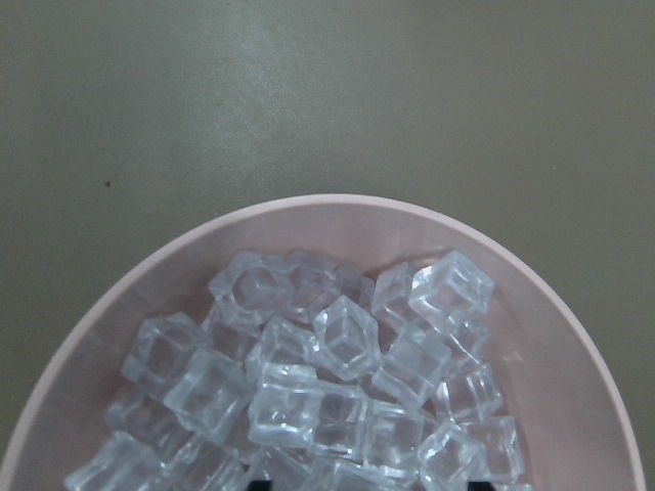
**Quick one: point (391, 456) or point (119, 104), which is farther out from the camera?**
Point (119, 104)

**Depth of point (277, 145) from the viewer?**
27.1 cm

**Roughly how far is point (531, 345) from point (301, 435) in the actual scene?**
9.6 cm

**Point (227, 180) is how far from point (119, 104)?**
7.2 cm

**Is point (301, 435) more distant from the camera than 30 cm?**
No

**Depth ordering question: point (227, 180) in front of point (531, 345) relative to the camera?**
No

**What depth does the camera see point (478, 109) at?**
30.4 cm

